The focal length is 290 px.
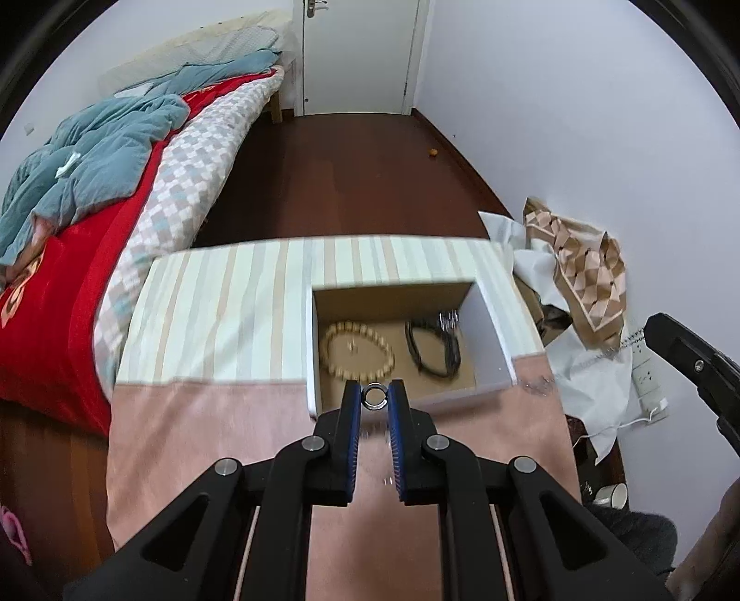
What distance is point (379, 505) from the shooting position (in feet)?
0.744

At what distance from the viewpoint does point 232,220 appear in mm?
1060

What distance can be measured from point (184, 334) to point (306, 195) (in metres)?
1.052

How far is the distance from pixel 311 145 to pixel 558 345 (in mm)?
1642

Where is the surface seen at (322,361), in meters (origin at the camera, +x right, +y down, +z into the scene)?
(-0.053, 0.051, 0.297)

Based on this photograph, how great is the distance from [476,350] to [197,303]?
1.156ft

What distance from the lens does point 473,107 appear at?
1146 millimetres

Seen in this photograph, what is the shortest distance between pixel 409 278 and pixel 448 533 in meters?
0.343

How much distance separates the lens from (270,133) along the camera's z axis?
62.18 inches

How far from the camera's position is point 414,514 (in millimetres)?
223

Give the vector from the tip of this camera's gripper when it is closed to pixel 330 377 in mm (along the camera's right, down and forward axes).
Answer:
(-43, 33, 162)

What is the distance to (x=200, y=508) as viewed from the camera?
1.98 inches

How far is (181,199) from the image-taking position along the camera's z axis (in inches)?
17.06

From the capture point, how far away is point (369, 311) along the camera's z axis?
0.312 meters

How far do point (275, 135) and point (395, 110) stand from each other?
3.383ft

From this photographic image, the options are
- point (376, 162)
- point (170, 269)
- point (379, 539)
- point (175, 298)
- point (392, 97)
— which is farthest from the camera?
point (392, 97)

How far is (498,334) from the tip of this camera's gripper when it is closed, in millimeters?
177

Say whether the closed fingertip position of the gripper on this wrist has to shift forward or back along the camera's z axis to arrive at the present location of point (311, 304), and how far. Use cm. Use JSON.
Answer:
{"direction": "forward", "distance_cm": 12.7}

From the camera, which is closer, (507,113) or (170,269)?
(170,269)

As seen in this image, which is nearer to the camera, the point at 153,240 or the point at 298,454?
the point at 298,454

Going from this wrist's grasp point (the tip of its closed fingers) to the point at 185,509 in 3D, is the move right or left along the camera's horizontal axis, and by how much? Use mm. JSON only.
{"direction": "left", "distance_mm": 46}

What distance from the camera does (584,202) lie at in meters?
0.685

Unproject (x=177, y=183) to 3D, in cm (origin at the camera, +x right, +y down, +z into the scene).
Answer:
(-41.0, -27.5, 44.8)

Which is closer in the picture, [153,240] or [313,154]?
[153,240]

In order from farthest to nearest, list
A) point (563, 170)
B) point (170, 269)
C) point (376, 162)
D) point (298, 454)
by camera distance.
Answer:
point (376, 162) > point (563, 170) > point (170, 269) > point (298, 454)

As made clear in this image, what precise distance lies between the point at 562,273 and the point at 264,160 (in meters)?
1.545

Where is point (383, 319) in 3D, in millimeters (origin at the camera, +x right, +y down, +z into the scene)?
(13, 7, 329)
